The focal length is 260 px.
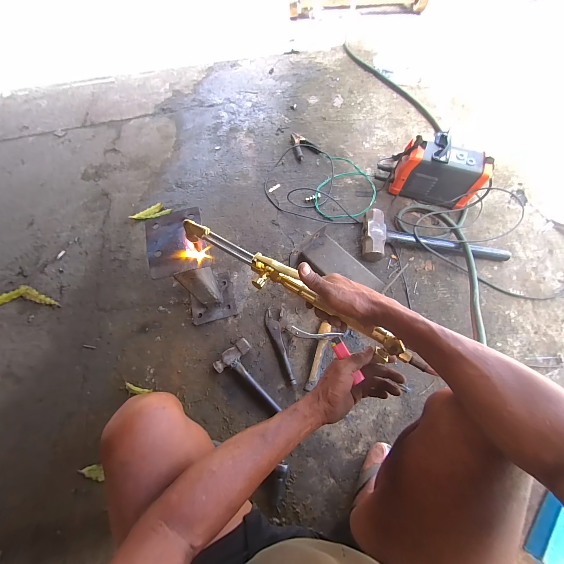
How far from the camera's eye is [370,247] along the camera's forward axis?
768 mm

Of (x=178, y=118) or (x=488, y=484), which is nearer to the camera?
(x=488, y=484)

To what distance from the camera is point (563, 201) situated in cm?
85.5

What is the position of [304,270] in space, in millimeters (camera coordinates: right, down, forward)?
(33, -16, 377)

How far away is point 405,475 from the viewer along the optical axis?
342mm

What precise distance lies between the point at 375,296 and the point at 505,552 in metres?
0.293

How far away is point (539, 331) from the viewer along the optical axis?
2.298 ft

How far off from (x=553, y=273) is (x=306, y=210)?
0.751 m

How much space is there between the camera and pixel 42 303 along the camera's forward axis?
765mm

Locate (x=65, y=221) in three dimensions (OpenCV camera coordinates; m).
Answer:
(-0.727, -0.205, 0.889)

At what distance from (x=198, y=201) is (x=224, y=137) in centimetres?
31.5

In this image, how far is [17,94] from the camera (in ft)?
3.727

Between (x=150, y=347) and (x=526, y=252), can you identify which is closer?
(x=150, y=347)

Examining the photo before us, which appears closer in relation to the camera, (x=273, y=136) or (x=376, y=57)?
(x=273, y=136)

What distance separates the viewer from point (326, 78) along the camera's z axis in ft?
3.766

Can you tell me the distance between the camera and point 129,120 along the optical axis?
107.4 centimetres

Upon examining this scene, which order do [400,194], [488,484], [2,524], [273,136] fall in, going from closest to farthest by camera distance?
[488,484] → [2,524] → [400,194] → [273,136]

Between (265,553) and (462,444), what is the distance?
276 mm

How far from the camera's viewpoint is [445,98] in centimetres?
108.6

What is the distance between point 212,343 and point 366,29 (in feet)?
5.165

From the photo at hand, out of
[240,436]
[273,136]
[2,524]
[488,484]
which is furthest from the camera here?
[273,136]

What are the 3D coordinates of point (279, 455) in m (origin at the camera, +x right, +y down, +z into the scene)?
(-0.003, 0.233, 0.356)

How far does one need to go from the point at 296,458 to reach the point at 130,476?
39.5cm
